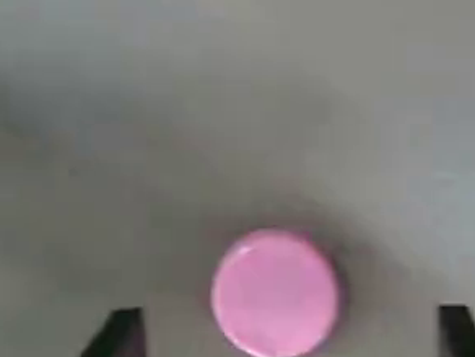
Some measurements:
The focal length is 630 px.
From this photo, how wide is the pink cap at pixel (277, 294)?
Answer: Around 4.3 centimetres across.
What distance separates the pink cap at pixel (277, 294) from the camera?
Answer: Depth: 20.6 centimetres.
